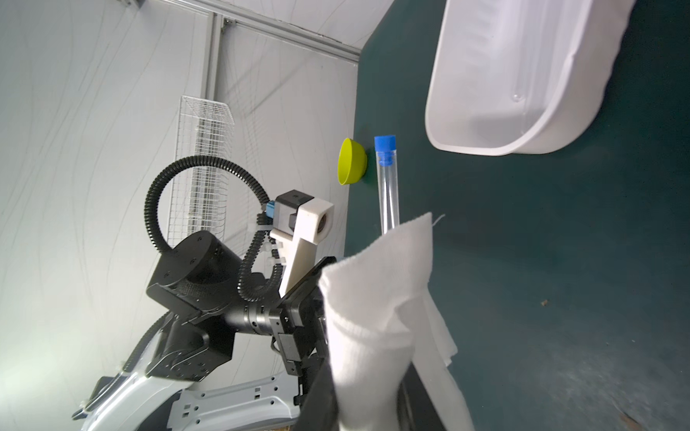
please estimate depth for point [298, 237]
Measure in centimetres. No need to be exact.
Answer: 23cm.
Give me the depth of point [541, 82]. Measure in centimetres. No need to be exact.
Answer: 24cm.
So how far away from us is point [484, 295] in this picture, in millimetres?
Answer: 280mm.
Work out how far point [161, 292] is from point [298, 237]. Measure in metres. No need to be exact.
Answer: 0.13m.
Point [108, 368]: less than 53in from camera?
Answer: Yes.
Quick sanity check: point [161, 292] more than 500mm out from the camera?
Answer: No.
